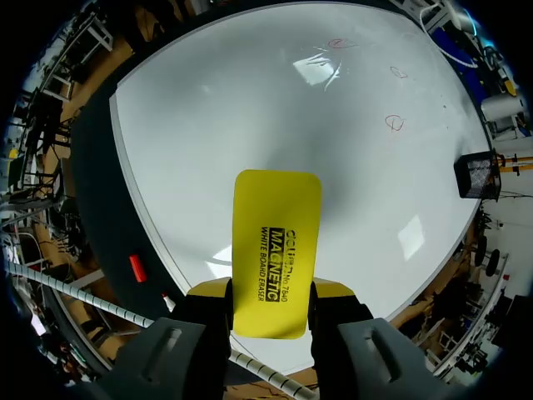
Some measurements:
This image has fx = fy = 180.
Question: how wide would u say the eraser seen at [275, 250] is
Answer: About 4.4 centimeters across.

